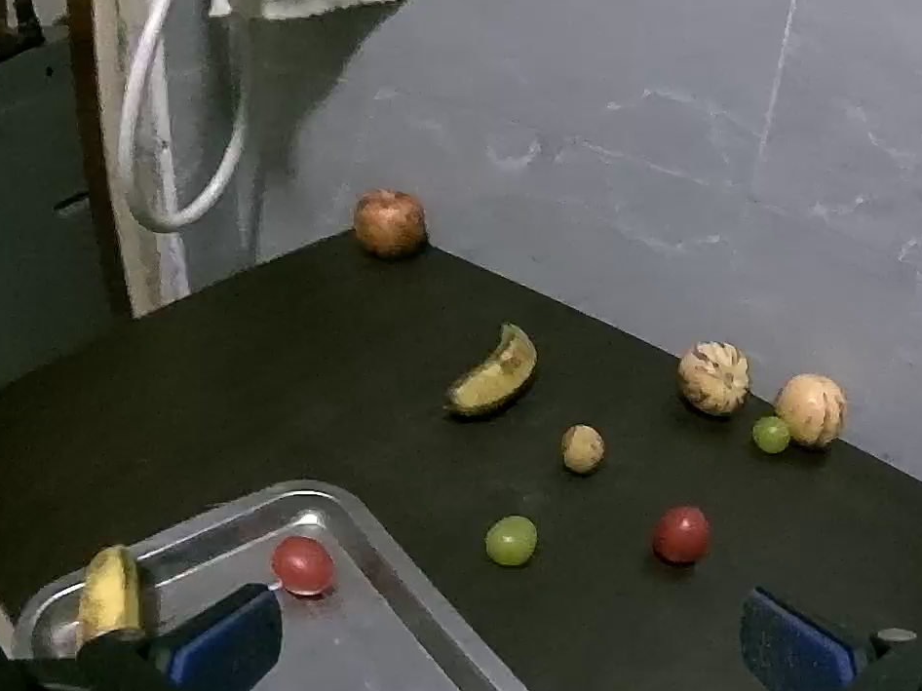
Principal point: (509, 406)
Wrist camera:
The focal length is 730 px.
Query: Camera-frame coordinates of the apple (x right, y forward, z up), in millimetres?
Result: (-110, 617, 171)
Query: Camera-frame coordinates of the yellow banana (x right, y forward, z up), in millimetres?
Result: (-189, 292, -86)
